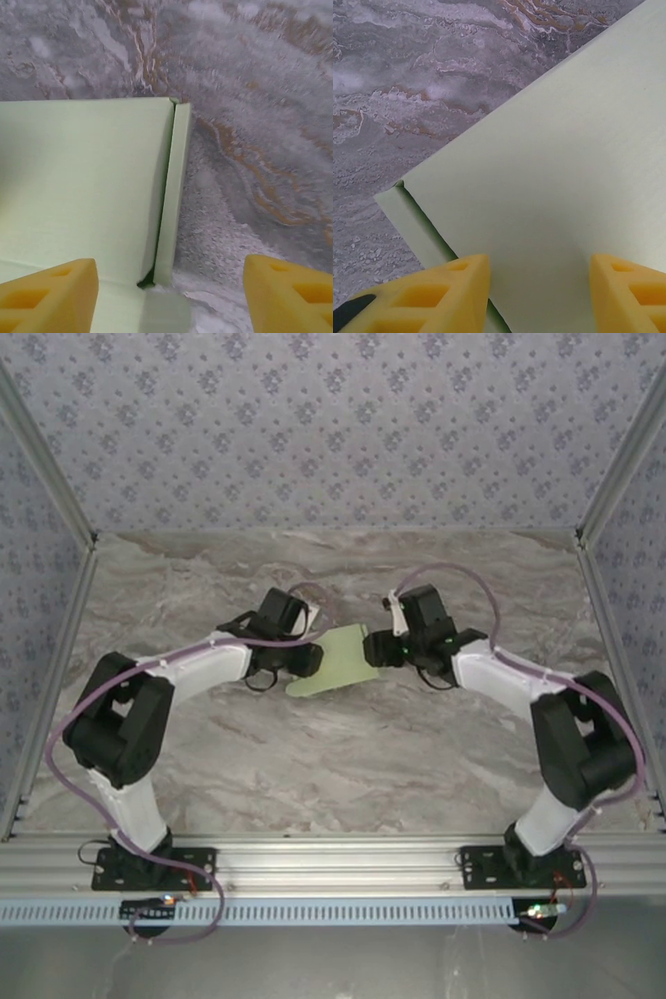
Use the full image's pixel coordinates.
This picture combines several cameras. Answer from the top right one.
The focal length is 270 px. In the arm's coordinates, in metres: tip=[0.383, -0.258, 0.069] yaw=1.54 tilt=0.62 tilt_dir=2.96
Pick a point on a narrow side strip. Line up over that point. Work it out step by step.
Narrow side strip: at (414, 222)
Where the gripper would land: (537, 265)
Error right in the image: about -0.045 m
Error up in the image: about 0.016 m
Image right, in the arm's axes = (cos(yaw), sin(yaw)) = (cos(1.54), sin(1.54)) = (0.031, 1.000)
Image up, in the arm's axes = (-sin(yaw), cos(yaw)) = (-1.000, 0.031)
Move = error right * image right + error up * image up = -0.045 * (0.031, 1.000) + 0.016 * (-1.000, 0.031) = (-0.017, -0.045) m
Goal = tip + move = (0.383, -0.258) + (-0.017, -0.045) = (0.366, -0.303) m
Distance to move = sqrt((-0.017)^2 + (-0.045)^2) = 0.048 m
Lined up before the move (within 0.02 m)? 0.048 >= 0.02, so no
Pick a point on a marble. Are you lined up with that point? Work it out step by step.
Marble: at (393, 83)
Where the gripper would land: (537, 265)
Error right in the image: about -0.074 m
Error up in the image: about 0.089 m
Image right, in the arm's axes = (cos(yaw), sin(yaw)) = (cos(1.54), sin(1.54)) = (0.031, 1.000)
Image up, in the arm's axes = (-sin(yaw), cos(yaw)) = (-1.000, 0.031)
Move = error right * image right + error up * image up = -0.074 * (0.031, 1.000) + 0.089 * (-1.000, 0.031) = (-0.091, -0.071) m
Goal = tip + move = (0.383, -0.258) + (-0.091, -0.071) = (0.292, -0.329) m
Distance to move = sqrt((-0.091)^2 + (-0.071)^2) = 0.115 m
Lined up (within 0.02 m)? 0.115 >= 0.02, so no
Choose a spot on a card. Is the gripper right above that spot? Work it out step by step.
Card: at (588, 173)
Where the gripper would land: (537, 265)
Error right in the image: about 0.020 m
Error up in the image: about 0.035 m
Image right, in the arm's axes = (cos(yaw), sin(yaw)) = (cos(1.54), sin(1.54)) = (0.031, 1.000)
Image up, in the arm's axes = (-sin(yaw), cos(yaw)) = (-1.000, 0.031)
Move = error right * image right + error up * image up = 0.020 * (0.031, 1.000) + 0.035 * (-1.000, 0.031) = (-0.034, 0.021) m
Goal = tip + move = (0.383, -0.258) + (-0.034, 0.021) = (0.349, -0.237) m
Distance to move = sqrt((-0.034)^2 + 0.021^2) = 0.040 m
Lined up (within 0.02 m)? 0.040 >= 0.02, so no
